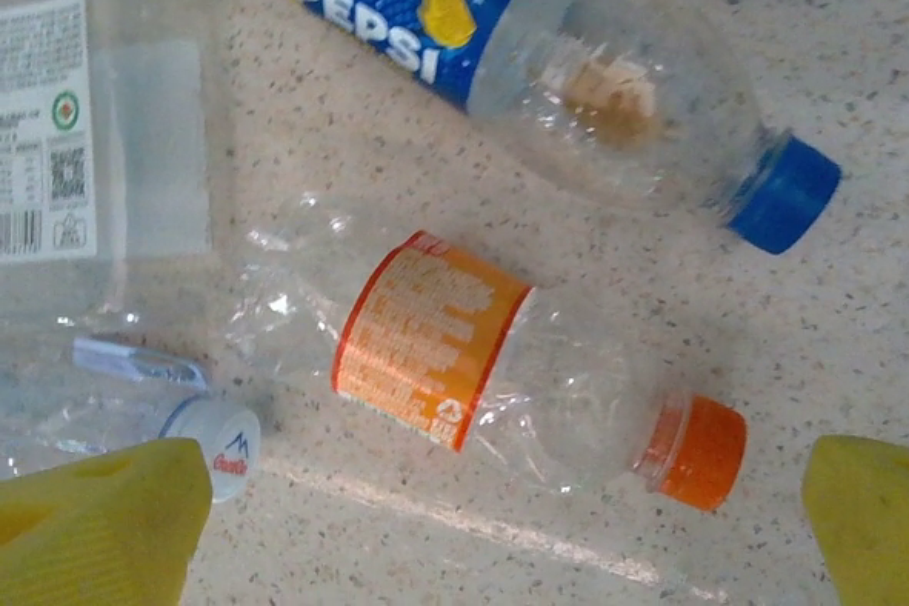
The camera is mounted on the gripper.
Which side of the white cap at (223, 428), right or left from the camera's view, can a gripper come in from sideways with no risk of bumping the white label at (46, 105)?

Right

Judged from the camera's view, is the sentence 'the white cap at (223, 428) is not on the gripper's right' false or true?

True

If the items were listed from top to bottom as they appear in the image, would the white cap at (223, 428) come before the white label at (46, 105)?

No

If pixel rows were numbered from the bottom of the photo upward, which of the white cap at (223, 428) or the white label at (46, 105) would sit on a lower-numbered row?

The white cap

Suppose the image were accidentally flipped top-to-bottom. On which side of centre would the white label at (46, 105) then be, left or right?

Left

